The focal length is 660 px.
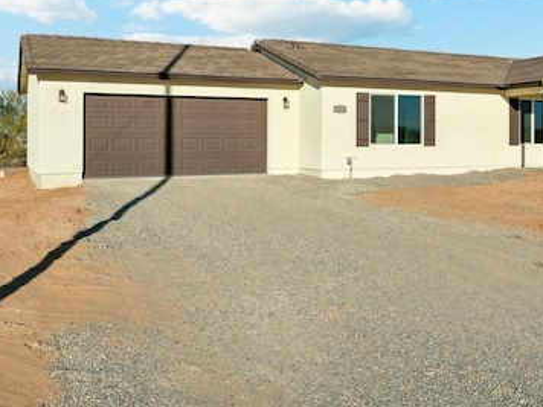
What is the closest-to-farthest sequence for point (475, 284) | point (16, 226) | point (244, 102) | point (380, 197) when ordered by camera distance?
point (475, 284), point (16, 226), point (380, 197), point (244, 102)

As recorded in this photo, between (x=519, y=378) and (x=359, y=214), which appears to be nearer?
(x=519, y=378)

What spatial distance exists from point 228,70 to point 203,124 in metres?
1.61

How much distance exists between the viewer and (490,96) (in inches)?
759

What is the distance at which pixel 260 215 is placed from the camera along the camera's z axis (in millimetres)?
11418

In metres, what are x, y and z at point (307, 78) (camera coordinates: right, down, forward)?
(0.98, -3.43, 17.86)

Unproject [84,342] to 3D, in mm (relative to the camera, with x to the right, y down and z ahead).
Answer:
(-1404, 1048, 5312)

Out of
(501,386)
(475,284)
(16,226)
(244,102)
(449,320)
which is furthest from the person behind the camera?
(244,102)

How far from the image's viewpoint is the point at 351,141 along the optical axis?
1750 centimetres

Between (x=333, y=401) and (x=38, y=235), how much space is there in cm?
686

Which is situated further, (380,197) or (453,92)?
(453,92)

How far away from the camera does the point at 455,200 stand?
44.1 feet

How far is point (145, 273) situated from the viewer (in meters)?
7.55

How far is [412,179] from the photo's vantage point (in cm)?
1707

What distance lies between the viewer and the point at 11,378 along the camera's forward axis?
458cm

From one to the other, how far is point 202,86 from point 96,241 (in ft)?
28.7

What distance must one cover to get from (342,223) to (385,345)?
18.4 feet

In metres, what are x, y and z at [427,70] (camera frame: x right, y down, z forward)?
(4.64, -3.95, 18.99)

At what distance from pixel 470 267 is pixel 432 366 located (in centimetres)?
315

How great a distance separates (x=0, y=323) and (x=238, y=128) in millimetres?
12628

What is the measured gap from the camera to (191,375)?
4588 millimetres

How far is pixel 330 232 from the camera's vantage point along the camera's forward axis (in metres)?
9.77

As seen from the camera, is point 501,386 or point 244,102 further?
point 244,102
